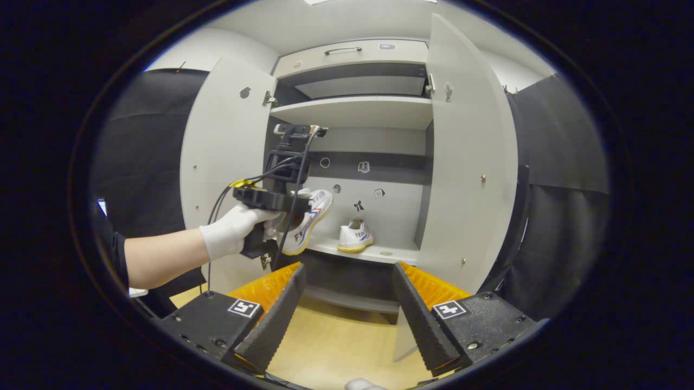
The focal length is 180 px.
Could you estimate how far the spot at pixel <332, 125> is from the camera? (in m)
0.618

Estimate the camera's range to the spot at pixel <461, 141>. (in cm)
19.0

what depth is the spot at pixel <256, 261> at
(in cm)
45.8

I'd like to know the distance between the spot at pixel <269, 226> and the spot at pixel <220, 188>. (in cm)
21.9

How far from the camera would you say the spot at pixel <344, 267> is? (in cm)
65.8

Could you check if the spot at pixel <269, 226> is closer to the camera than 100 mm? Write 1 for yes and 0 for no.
0

